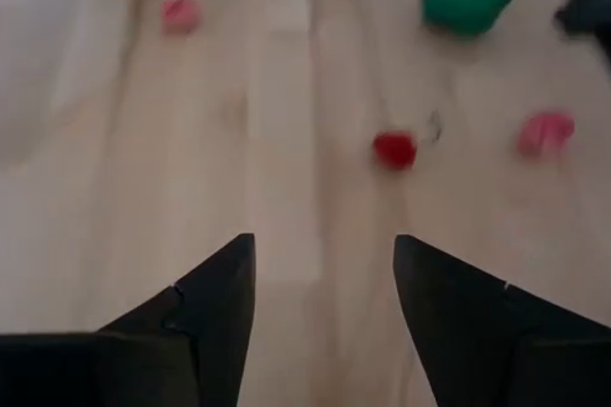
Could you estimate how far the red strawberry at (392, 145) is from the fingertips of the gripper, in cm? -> Around 14.3 cm to the red strawberry at (392, 145).
